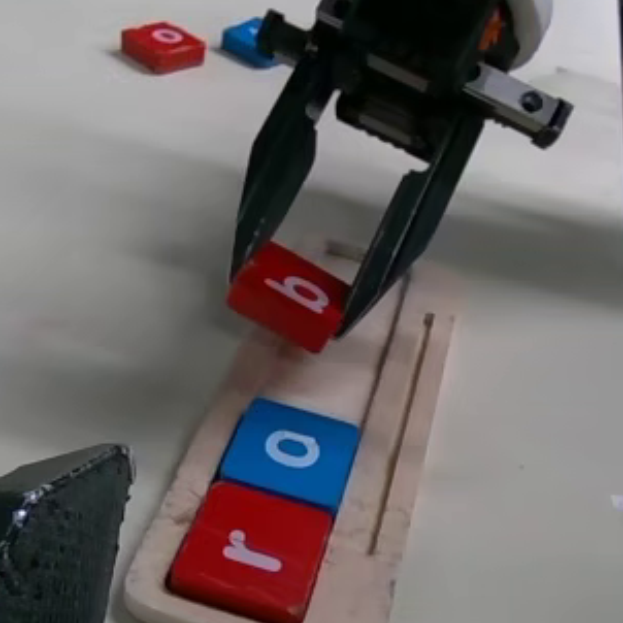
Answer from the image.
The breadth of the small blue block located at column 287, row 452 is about 0.032 metres.
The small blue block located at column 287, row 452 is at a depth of 0.220 metres.
